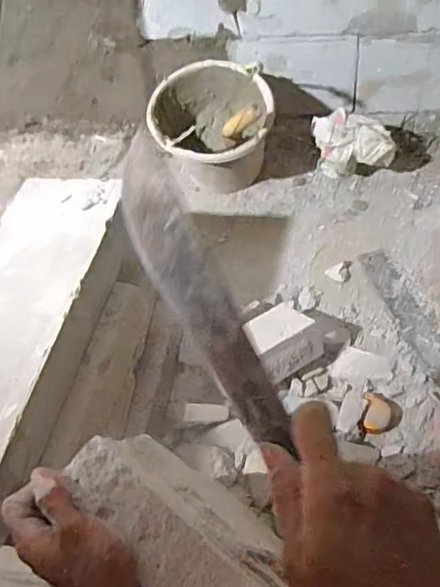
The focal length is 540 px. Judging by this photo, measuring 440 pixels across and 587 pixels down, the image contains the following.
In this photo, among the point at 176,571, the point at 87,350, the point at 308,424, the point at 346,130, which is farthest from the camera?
the point at 346,130

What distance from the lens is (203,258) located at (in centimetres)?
119.5

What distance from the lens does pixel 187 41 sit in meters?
1.316

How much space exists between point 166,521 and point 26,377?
1.273 ft

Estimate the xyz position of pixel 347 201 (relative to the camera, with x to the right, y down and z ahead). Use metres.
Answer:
(0.310, -0.215, 1.284)

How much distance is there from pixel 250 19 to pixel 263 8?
3.8cm

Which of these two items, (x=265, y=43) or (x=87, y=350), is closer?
(x=87, y=350)

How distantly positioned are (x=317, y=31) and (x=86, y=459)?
3.753 ft

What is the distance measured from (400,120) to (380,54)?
17.8 cm

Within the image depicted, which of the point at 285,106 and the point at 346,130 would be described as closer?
the point at 346,130

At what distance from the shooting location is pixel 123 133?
4.865ft

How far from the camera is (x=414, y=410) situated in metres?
0.932

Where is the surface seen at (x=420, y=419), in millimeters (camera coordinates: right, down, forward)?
(364, 229, 922)

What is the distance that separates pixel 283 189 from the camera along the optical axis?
134.5 centimetres

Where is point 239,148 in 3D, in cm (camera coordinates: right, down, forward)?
(4.9, -30.5, 118.8)

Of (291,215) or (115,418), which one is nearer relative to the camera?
(115,418)

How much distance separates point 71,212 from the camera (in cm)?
90.1

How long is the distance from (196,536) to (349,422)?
21.90 inches

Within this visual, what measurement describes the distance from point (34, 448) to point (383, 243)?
0.835 meters

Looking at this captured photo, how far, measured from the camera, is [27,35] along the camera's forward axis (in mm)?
1349

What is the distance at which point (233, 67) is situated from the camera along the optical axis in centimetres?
126.8

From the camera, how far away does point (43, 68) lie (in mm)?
1414

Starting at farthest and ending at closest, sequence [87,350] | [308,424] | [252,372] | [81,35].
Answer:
1. [81,35]
2. [87,350]
3. [252,372]
4. [308,424]
